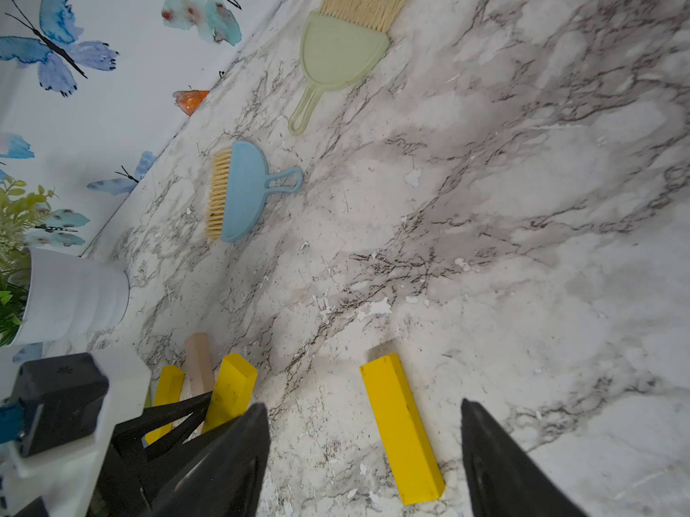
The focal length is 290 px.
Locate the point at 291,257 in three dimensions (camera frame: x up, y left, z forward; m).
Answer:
(0.001, 0.056, 0.310)

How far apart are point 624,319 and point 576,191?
7.7cm

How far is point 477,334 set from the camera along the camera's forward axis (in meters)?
0.203

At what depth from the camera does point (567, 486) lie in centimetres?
16.6

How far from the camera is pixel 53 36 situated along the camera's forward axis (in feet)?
1.215

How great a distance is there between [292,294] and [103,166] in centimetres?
47.6

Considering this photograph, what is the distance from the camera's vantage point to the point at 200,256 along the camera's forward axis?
0.400 metres

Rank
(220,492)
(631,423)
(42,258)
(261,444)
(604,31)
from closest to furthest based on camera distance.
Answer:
(220,492) → (261,444) → (631,423) → (604,31) → (42,258)

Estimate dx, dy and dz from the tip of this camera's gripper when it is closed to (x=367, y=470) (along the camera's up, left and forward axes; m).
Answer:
(-0.110, -0.014, 0.138)

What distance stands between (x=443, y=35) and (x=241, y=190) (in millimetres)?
261

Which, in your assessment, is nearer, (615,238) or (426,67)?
(615,238)

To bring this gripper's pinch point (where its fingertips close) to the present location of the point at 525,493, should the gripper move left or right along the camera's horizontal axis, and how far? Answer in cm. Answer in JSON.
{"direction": "right", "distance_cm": 3.4}

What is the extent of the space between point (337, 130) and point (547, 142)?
187 mm

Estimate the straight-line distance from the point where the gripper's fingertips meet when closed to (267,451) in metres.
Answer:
0.032

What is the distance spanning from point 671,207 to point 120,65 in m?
0.606

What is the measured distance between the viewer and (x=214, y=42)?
0.428 meters

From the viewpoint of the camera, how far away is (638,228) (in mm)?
164

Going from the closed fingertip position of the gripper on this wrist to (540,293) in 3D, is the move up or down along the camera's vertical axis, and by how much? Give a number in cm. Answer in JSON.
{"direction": "up", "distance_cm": 2.8}

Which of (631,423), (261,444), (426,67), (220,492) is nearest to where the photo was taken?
(220,492)

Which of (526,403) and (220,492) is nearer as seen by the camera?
(220,492)

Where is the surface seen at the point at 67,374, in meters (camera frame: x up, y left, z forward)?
(-0.045, 0.115, 0.125)

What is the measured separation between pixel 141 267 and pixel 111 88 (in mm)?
251

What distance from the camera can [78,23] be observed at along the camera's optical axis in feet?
1.205

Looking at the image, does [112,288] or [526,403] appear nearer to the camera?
[526,403]

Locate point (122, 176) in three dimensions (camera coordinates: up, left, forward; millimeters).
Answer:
(142, 415, 558)

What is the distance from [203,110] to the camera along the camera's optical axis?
1.476ft

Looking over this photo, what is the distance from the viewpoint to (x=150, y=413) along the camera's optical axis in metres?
0.203
